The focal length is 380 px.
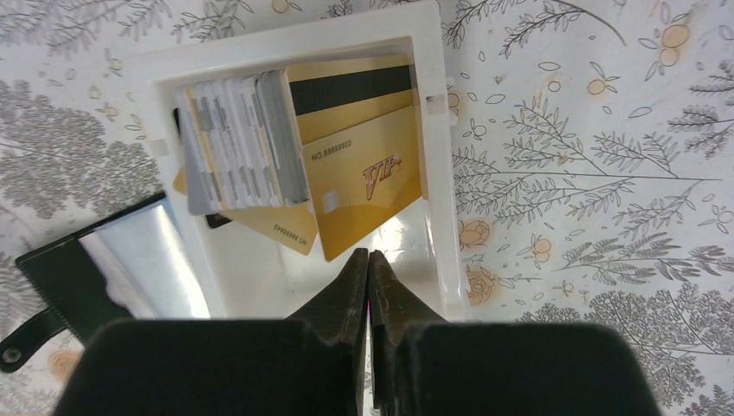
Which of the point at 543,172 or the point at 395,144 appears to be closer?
the point at 395,144

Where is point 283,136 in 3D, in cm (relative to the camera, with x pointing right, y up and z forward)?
(-3.5, 3.0, 14.9)

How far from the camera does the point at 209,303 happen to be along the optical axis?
0.578 ft

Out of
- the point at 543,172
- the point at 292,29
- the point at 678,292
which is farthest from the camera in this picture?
the point at 678,292

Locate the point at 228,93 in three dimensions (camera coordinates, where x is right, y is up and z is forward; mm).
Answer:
(-55, 46, 144)

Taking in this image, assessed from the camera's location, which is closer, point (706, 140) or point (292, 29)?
point (292, 29)

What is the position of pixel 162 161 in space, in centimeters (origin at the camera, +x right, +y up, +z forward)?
(-8.5, 2.1, 15.2)

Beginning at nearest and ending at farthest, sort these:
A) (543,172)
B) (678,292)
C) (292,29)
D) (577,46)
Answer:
(292,29) → (577,46) → (543,172) → (678,292)

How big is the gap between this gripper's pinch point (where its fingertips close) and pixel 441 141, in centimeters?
5.3

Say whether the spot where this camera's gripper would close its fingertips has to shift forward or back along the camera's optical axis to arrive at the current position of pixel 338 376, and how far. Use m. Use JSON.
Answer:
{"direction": "back", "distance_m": 0.098}

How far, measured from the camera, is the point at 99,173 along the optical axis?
24.2 centimetres

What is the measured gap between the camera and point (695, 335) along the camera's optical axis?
25.2cm

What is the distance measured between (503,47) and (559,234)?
0.118 metres

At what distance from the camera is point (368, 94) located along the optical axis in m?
0.177

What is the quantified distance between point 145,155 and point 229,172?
11.7cm

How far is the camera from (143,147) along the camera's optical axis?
0.233m

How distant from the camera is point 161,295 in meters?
0.259

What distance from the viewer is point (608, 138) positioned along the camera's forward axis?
21.1cm

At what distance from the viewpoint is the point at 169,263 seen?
248mm

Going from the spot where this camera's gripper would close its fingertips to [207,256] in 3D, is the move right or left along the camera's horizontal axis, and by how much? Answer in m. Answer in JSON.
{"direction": "left", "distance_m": 0.072}

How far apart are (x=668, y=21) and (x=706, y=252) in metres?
0.142

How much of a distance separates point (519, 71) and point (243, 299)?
19.2 cm

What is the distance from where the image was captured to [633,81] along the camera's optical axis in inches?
7.86

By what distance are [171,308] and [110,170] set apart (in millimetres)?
102

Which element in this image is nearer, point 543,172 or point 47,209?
point 543,172

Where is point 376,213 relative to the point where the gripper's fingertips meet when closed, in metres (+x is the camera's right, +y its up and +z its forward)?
(0.004, 0.018, 0.041)

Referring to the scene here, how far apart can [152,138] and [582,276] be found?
25.4cm
